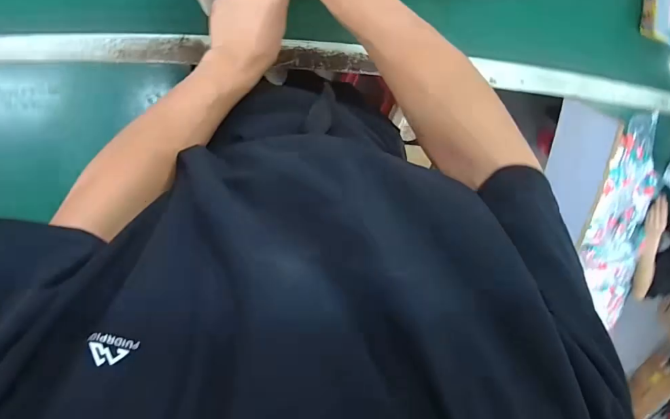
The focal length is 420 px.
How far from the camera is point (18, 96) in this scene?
474 mm

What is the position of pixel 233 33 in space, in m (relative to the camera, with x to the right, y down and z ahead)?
(-0.100, -0.176, 0.385)

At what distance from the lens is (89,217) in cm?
28.7

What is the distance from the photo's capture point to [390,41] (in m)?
0.33

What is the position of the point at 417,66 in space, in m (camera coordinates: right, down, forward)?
(0.071, -0.111, 0.322)

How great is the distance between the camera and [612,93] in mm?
661

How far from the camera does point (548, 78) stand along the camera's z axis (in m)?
0.61

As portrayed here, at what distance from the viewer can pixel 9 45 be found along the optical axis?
1.432ft

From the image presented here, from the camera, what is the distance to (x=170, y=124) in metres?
0.34

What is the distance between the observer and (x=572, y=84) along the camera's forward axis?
63.1 centimetres

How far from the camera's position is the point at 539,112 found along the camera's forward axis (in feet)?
4.54

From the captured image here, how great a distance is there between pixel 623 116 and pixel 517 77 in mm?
332

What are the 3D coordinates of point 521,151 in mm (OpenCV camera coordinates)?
(151, -38, 309)
